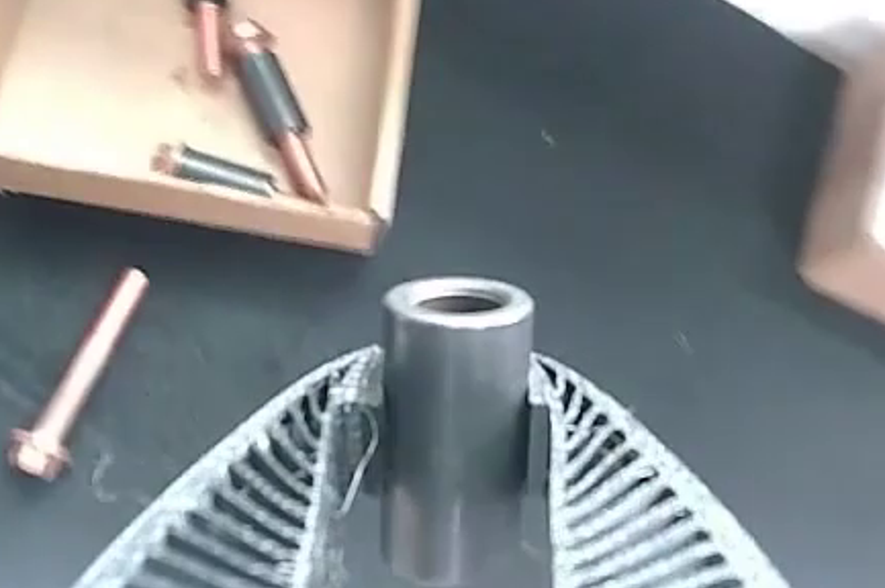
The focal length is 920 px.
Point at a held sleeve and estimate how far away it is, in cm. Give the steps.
Pixel: (458, 474)
Endpoints: (385, 432), (528, 433)
Apparent span = √((528 - 385)² + (433 - 432)²) = 143 px
Real span ≈ 2.0 cm
Distance = focal length × real span / apparent span = 920 × 2.0 / 143 = 12.9 cm
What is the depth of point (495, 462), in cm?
12.7
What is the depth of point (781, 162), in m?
0.429
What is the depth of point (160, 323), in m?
0.338
